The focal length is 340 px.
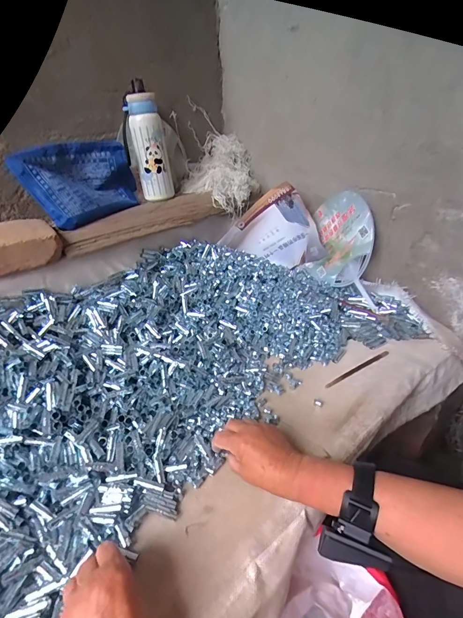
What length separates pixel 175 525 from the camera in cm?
40.5

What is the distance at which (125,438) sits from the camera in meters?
0.480

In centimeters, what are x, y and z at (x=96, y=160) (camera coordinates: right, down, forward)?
(-29.4, -32.5, 73.5)

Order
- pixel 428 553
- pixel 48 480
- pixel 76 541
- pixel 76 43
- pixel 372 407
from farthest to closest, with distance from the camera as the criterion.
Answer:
pixel 76 43 → pixel 372 407 → pixel 48 480 → pixel 76 541 → pixel 428 553

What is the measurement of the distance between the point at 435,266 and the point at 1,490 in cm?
80.7

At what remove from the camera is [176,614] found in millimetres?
324

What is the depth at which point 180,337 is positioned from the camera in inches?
26.83

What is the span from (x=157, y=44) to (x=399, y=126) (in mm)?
599

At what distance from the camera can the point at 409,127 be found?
44.7 centimetres

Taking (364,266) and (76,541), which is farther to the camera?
(364,266)

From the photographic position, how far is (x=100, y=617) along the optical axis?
0.274 metres

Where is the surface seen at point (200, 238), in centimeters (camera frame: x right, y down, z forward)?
(-8.8, -19.9, 95.0)

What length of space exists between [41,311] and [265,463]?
49.4cm

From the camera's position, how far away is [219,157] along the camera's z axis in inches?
35.98

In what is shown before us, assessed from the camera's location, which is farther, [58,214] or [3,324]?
[58,214]

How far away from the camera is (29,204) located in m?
0.686

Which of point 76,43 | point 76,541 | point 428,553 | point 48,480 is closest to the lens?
point 428,553

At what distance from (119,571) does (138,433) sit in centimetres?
19.1

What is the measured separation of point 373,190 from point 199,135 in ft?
1.657

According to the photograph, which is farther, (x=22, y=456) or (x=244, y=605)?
(x=22, y=456)

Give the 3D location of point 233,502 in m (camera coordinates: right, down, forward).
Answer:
(0.003, 0.241, 0.419)

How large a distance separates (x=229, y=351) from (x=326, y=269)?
338 mm

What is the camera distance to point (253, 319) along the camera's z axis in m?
0.719
